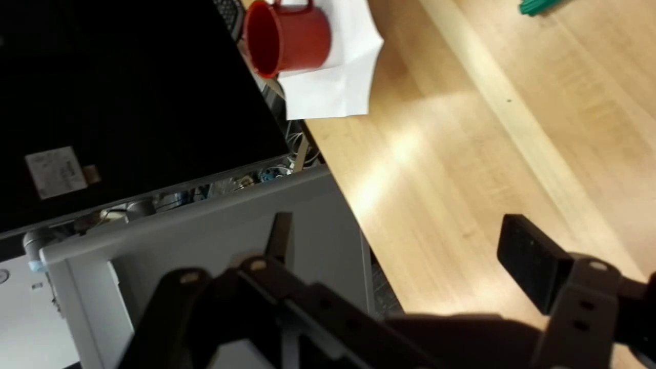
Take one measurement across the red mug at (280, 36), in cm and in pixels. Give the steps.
Actual size ≈ 11.5 cm
Edges: (245, 41), (330, 31)
Size in pixels = √((330 - 245)² + (41 - 31)²) = 86 px
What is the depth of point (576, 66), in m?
0.280
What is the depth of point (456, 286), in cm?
43.3
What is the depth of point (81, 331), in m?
1.052
